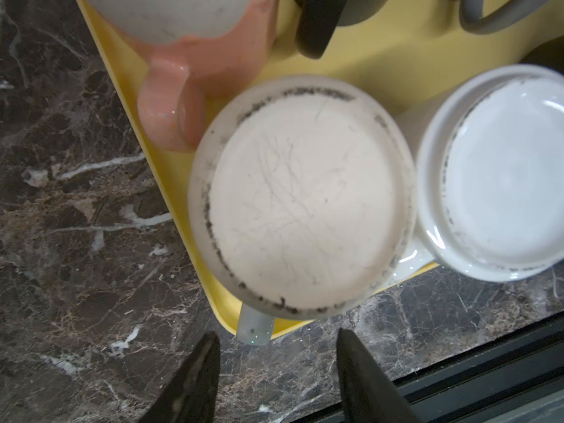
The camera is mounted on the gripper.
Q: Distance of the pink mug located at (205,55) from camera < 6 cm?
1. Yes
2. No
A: 2
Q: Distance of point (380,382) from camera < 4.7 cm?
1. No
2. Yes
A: 1
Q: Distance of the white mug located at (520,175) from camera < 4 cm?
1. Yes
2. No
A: 2
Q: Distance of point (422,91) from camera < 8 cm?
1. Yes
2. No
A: 2
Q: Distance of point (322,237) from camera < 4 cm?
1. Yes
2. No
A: 2
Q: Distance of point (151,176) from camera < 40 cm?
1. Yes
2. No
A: 1
